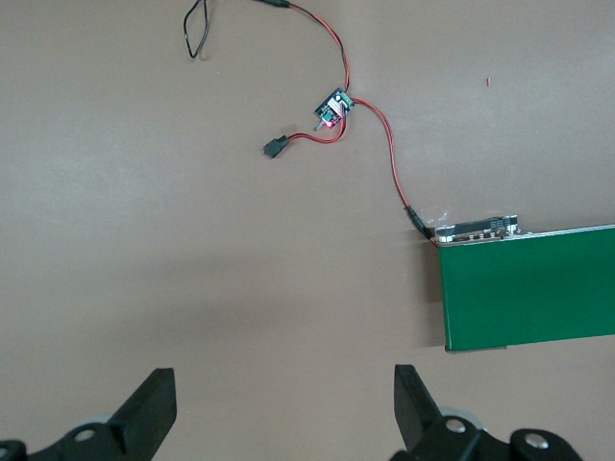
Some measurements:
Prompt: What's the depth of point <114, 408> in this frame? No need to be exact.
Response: roughly 0.63 meters

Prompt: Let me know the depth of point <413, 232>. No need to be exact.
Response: roughly 0.57 meters

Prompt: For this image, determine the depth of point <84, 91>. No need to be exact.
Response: roughly 0.56 meters

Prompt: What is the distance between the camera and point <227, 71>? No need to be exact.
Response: roughly 0.55 meters

